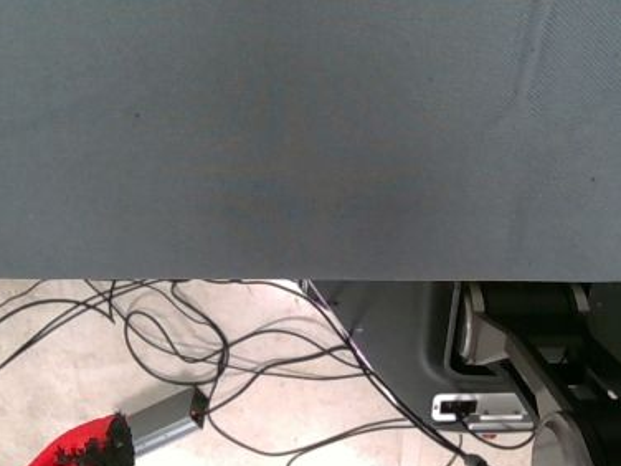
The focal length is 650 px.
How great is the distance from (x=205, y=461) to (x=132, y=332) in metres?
0.398

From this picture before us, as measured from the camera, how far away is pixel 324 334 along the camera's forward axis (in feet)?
4.138

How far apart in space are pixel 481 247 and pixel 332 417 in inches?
47.28

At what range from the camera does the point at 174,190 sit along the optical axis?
9.00 inches

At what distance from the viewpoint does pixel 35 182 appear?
227 millimetres

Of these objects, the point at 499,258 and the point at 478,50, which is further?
the point at 499,258

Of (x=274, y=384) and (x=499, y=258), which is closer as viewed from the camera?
(x=499, y=258)

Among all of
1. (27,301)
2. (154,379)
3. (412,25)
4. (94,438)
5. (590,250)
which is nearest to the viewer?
(94,438)

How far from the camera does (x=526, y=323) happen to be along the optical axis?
0.827 metres

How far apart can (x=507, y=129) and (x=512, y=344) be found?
605mm

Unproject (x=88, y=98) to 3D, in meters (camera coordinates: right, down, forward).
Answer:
(-0.071, -0.043, 0.213)

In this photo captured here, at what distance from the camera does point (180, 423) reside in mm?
1292

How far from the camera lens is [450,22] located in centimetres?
20.2

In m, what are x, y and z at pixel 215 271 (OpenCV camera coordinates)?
(-0.036, 0.015, 0.243)

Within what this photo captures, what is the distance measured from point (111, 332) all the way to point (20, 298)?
175 mm

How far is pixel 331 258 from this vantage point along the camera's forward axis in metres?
0.240

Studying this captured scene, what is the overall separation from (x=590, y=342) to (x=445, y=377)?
0.812 ft

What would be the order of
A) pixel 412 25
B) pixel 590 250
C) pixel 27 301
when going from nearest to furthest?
1. pixel 412 25
2. pixel 590 250
3. pixel 27 301

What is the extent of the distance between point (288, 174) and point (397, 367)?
0.773 meters

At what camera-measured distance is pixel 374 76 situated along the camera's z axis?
21.0cm

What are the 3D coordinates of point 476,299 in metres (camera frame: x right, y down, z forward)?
(0.225, 0.091, 0.861)

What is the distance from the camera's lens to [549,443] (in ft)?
1.844

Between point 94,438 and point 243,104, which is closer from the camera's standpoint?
point 94,438
